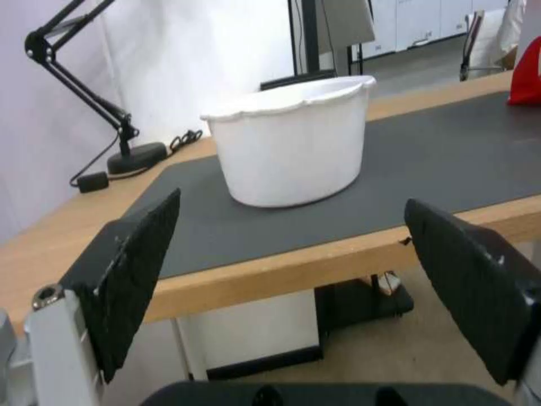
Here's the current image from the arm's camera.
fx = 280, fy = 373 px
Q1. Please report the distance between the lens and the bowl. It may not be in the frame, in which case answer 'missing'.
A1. around 29.6cm

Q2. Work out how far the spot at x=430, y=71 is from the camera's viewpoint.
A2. around 306.3cm

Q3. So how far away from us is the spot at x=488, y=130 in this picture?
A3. around 42.4cm

